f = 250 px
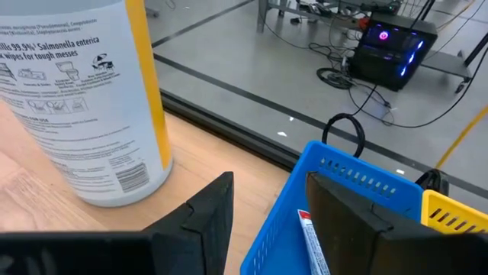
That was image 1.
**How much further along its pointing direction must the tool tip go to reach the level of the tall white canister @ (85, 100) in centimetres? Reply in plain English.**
Along the gripper's pointing direction, the tall white canister @ (85, 100) lies ahead of the fingertips by 5.7 cm.

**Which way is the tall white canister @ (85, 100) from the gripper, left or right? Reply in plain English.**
For alignment with the tall white canister @ (85, 100), the direction of travel is left.

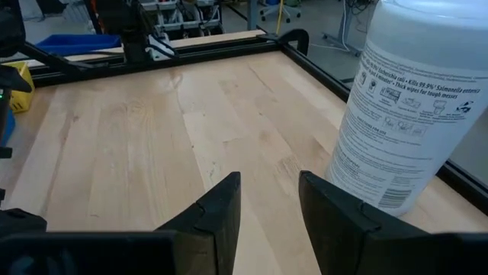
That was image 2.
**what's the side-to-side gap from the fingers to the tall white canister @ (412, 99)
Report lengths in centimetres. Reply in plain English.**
Laterally, the tall white canister @ (412, 99) lies away from the gripper tips by 11.6 cm right.

